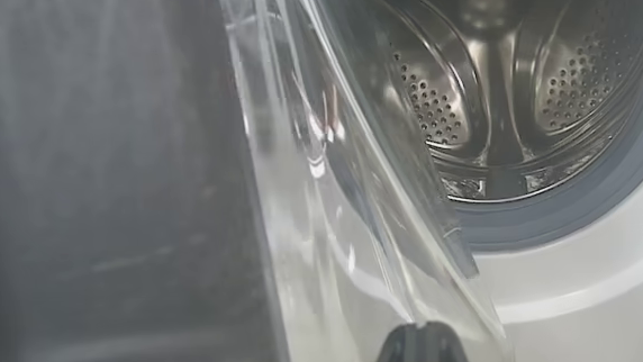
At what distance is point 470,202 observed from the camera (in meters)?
0.525

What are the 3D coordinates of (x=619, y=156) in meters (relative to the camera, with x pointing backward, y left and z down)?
(-0.438, -0.252, -0.023)

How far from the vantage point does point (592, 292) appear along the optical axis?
1.620 feet

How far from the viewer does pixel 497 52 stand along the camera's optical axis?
29.45 inches

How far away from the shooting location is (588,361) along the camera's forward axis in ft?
1.732

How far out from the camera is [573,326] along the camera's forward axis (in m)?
0.510

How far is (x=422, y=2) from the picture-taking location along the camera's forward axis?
0.739 metres

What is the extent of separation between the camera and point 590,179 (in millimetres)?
463

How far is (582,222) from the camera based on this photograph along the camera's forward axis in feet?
1.550

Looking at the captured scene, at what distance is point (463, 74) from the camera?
778mm
